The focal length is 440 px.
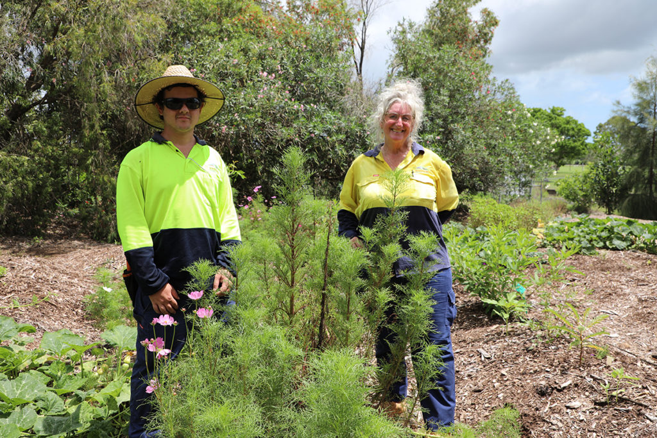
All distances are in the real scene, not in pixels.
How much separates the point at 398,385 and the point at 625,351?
1916mm

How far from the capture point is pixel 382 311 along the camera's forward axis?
200cm

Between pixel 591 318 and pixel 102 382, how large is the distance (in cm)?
381

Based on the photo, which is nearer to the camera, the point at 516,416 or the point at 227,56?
the point at 516,416

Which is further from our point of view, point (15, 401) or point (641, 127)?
point (641, 127)

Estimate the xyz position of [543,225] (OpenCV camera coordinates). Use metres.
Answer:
(3.78, 0.11, 7.82)

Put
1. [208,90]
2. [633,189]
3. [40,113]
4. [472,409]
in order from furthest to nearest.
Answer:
1. [633,189]
2. [40,113]
3. [472,409]
4. [208,90]

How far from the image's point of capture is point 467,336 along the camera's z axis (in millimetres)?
3791

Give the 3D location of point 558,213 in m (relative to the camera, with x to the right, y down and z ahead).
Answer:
(6.43, -0.14, 12.43)

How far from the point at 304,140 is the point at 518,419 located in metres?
6.45

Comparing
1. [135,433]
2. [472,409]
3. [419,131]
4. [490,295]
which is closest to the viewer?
[135,433]

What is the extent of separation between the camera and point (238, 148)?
28.1 feet

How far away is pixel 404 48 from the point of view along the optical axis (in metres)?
12.6

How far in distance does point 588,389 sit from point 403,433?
1.71m

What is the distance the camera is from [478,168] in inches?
446

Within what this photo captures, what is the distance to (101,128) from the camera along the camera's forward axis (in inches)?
326

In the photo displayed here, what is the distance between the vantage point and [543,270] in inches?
140

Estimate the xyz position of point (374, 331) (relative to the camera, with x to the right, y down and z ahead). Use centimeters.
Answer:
(21, 52, 206)

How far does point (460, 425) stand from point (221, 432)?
1.05 m

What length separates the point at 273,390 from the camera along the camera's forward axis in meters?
1.58

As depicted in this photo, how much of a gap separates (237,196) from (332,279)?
22.3ft

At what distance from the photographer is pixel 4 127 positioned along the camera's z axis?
7.42 metres

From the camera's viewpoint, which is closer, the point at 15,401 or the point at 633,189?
the point at 15,401
